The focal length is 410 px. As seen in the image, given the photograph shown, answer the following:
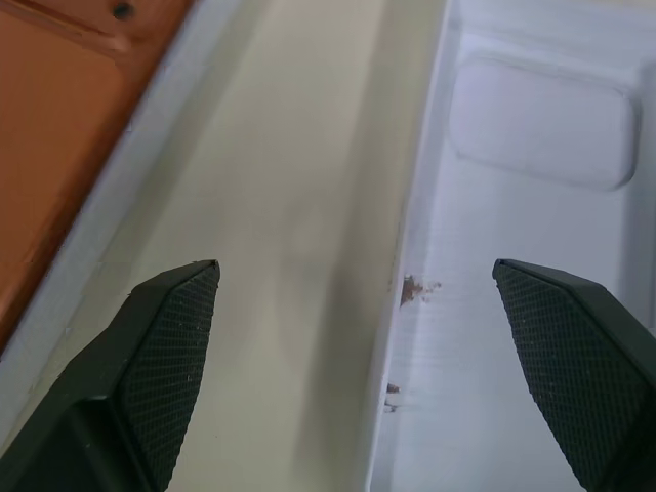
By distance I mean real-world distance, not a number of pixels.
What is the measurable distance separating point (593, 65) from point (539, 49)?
25 millimetres

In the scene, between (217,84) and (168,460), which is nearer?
(168,460)

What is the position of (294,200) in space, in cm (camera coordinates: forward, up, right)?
(15.7, 1.7, -1.1)

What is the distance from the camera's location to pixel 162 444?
2.59 inches

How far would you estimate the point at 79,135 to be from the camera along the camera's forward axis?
4.88 inches

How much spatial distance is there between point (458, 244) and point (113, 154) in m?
0.126

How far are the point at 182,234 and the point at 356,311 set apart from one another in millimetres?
70

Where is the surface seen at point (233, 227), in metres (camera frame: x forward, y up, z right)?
(0.152, 0.007, -0.034)

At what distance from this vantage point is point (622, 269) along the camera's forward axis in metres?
0.160

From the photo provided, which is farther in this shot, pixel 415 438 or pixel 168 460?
pixel 415 438

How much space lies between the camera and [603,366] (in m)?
0.064

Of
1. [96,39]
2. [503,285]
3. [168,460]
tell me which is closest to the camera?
[168,460]

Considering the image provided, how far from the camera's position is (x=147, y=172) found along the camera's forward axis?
0.149 meters

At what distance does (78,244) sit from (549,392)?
0.431ft

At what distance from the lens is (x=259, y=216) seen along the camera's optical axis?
0.506ft

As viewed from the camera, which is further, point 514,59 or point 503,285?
point 514,59

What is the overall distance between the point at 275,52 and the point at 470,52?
84mm

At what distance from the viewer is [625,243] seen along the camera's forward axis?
0.162 metres

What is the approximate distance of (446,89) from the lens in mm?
169

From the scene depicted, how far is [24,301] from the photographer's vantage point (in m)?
0.111

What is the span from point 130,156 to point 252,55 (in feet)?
0.225

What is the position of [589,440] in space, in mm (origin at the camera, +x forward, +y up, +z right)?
(67, -33, 45)

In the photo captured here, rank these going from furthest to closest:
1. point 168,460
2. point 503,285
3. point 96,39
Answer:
point 96,39, point 503,285, point 168,460
